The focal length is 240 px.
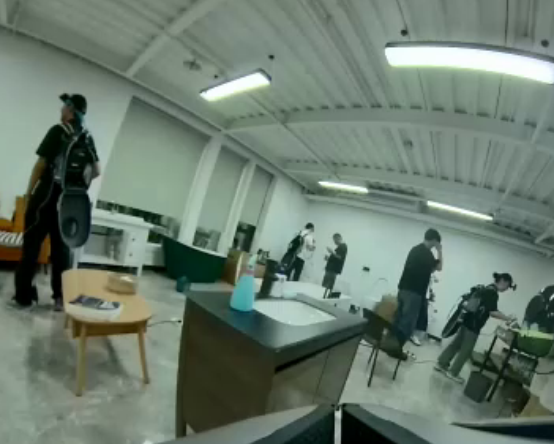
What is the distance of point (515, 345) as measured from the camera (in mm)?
1477

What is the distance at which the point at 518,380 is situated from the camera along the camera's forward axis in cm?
145.0

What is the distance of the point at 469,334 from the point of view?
6.907 feet

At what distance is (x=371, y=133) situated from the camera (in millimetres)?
3251

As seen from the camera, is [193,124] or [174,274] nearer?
[174,274]

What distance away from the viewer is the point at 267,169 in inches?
218.68

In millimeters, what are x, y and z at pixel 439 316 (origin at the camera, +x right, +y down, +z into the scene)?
(3225, 1781, 3757)

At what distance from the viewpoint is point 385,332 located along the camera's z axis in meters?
1.807

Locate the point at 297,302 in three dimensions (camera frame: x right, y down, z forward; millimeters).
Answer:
(98, 417, 1198)

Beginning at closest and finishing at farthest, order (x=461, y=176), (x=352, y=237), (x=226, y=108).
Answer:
(x=461, y=176), (x=226, y=108), (x=352, y=237)

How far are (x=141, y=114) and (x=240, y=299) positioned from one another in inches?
157.98

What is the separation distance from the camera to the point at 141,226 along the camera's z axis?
334.4 cm

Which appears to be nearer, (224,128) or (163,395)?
(163,395)

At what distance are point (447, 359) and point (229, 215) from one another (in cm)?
471.9

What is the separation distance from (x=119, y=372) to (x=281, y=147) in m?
4.625

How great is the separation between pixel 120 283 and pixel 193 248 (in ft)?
7.262

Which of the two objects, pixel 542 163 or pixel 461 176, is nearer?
pixel 542 163

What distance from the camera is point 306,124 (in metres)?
3.327

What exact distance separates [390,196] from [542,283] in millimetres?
3600

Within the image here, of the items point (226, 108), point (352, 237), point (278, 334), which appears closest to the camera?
point (278, 334)

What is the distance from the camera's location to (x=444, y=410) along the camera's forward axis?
1312 mm

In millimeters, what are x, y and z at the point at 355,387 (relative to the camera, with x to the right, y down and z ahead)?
(618, 1374, 1587)

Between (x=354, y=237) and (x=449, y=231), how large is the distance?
2.062 m
